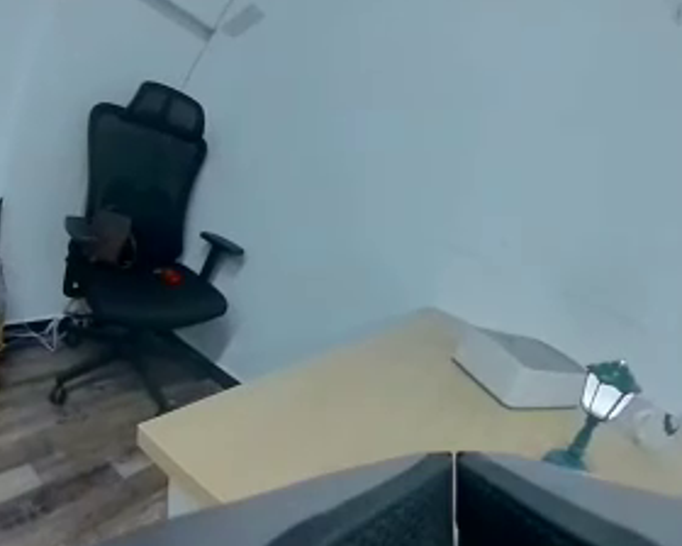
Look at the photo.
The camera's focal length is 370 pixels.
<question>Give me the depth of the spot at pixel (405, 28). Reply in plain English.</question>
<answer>The spot at pixel (405, 28) sits 120.3cm from the camera.</answer>
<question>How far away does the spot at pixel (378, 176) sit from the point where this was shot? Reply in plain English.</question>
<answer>The spot at pixel (378, 176) is at a depth of 126.4cm.</answer>
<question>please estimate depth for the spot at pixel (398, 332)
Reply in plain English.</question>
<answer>The spot at pixel (398, 332) has a depth from the camera of 84.1cm.</answer>
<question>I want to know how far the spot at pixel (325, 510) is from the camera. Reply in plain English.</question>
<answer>Seen from the camera, the spot at pixel (325, 510) lies at a depth of 7.3cm.</answer>
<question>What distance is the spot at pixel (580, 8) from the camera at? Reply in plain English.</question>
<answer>The spot at pixel (580, 8) lies at roughly 89.0cm from the camera.</answer>
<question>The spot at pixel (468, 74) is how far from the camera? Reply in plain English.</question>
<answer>Seen from the camera, the spot at pixel (468, 74) lies at a depth of 109.4cm.</answer>
